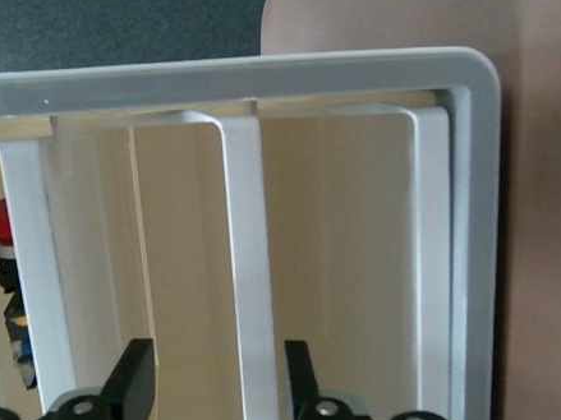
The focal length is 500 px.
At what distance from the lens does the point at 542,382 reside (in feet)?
0.55

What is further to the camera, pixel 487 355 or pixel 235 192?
pixel 487 355

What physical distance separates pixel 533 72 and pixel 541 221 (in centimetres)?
4.7

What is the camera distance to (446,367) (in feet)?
0.62

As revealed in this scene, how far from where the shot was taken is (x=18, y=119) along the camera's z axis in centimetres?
13.8

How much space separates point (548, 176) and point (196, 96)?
4.37 inches

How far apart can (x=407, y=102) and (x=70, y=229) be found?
4.78 inches

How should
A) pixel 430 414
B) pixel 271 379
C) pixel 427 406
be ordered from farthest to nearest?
pixel 427 406, pixel 271 379, pixel 430 414

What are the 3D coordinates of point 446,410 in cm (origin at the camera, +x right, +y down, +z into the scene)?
(6.2, 7.5, 19.2)

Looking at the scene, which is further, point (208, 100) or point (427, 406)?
point (427, 406)

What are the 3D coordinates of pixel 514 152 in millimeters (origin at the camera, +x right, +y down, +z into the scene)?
(79, -20, 172)

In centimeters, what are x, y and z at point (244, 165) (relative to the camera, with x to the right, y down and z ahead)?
(-1.1, -1.4, 15.1)

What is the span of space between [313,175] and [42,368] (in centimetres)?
13.3

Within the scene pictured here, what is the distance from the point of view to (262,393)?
6.61 inches

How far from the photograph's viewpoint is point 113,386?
12.8 cm

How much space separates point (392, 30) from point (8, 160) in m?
0.19

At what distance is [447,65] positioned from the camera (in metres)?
0.16

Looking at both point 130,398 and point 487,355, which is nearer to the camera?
point 130,398

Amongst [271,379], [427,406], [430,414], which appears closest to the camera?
[430,414]

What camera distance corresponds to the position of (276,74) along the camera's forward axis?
14.7 cm

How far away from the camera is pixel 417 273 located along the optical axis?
0.18 meters

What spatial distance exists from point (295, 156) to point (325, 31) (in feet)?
0.54

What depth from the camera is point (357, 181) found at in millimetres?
206
